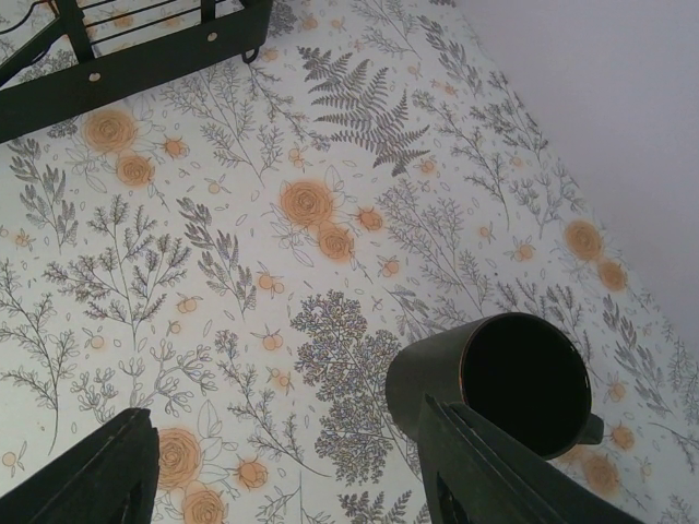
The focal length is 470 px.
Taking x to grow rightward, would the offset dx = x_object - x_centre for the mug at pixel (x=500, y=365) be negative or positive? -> positive
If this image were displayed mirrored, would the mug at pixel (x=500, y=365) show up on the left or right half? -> left
